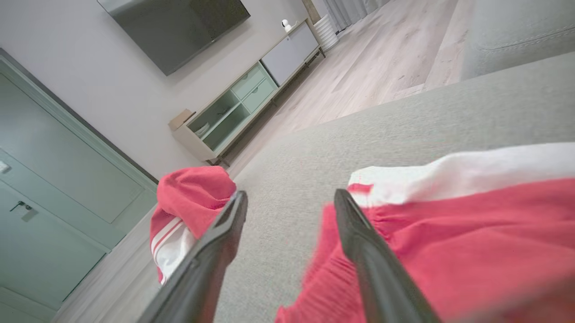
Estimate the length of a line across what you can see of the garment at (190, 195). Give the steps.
Actual size ≈ 15.9 cm
Edge pixels: (150, 246), (214, 166)
Size in the image = √((214 - 150)² + (246 - 166)²) = 102 px
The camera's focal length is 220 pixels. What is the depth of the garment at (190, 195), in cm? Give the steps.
Distance = focal length · actual size / size in the image = 220 · 15.9 / 102 = 34.3 cm
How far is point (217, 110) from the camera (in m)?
2.08
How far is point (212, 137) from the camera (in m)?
2.02
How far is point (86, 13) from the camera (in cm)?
160.1
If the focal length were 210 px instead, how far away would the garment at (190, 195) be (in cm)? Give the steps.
Distance = focal length · actual size / size in the image = 210 · 15.9 / 102 = 32.7 cm
